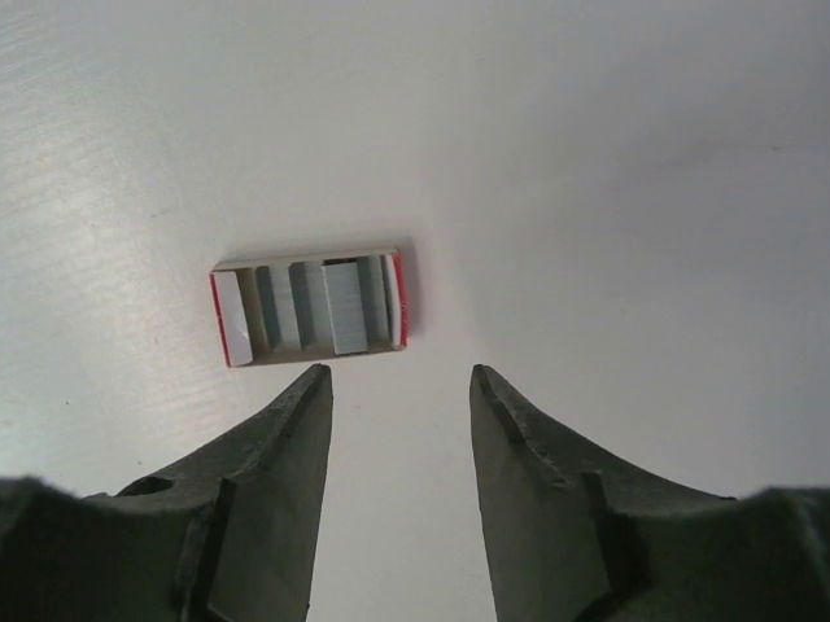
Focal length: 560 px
(1) Is the small red-edged box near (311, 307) positioned less than 10 centimeters from the arm's fingertips? Reply YES or NO.
Solution: YES
